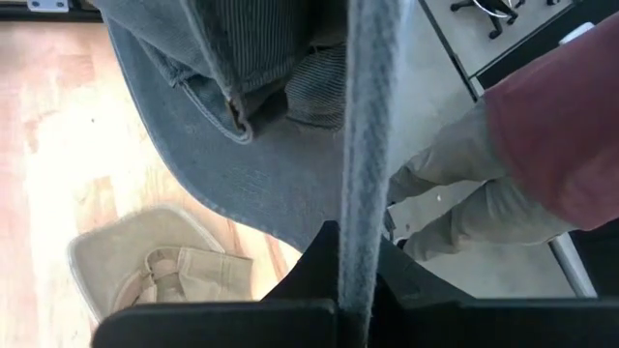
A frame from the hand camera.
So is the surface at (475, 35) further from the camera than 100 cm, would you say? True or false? True.
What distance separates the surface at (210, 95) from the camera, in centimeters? About 13.2 cm.
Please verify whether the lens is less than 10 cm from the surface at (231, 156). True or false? False.
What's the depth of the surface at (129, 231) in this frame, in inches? About 16.4 in.
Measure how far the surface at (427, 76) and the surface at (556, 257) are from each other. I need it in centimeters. About 134.2 cm.
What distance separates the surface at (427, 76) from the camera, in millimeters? About 2088 mm.
